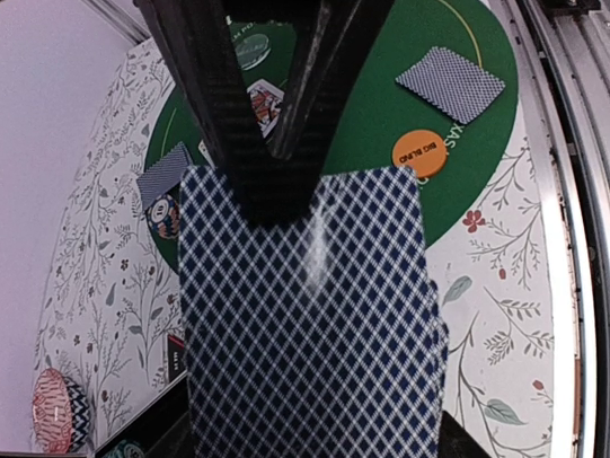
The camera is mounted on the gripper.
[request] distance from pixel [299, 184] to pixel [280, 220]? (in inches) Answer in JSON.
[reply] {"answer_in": 0.4}
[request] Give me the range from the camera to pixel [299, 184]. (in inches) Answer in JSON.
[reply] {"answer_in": 3.5}
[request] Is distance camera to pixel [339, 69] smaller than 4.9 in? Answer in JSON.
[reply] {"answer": true}
